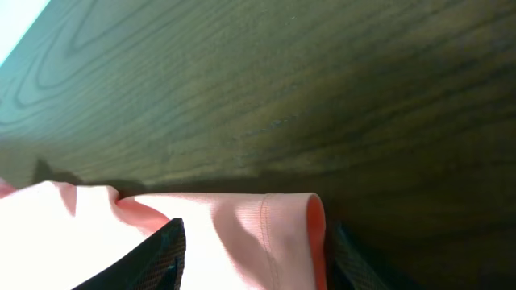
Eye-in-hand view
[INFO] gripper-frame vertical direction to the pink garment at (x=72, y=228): down
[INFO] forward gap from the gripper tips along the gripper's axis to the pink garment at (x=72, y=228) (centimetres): 7.4
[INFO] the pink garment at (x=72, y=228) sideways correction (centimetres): left 13.4
